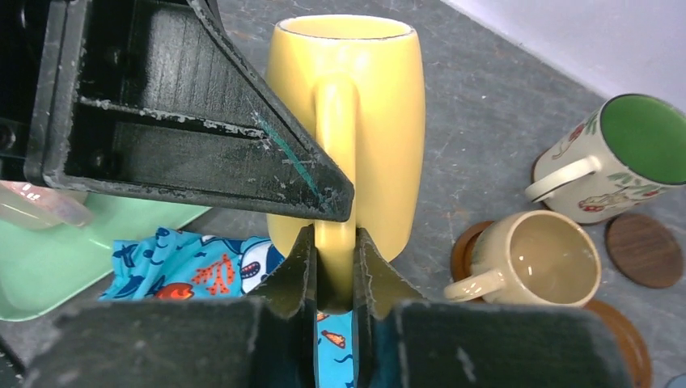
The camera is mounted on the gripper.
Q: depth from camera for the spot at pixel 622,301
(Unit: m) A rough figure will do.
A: 0.39 m.
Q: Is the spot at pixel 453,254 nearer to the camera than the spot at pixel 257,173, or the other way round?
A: The spot at pixel 257,173.
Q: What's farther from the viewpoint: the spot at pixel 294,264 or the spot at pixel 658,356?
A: The spot at pixel 658,356.
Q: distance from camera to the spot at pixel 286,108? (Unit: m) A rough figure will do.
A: 0.11 m.
